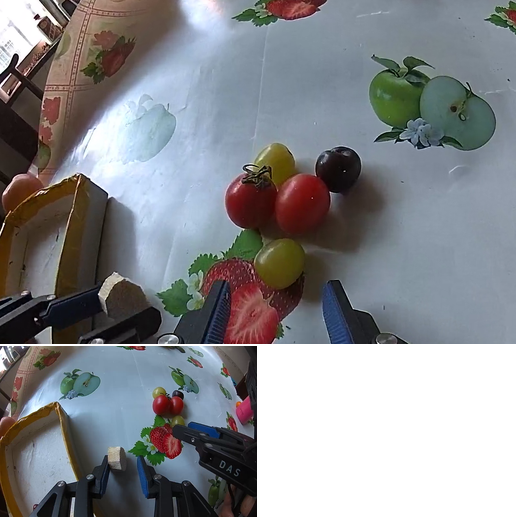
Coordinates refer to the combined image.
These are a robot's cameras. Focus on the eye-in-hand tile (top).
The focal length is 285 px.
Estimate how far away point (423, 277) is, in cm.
12.6
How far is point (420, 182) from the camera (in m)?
0.147
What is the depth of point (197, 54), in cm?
24.8
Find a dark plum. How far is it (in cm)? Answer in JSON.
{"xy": [337, 169], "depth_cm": 14.6}
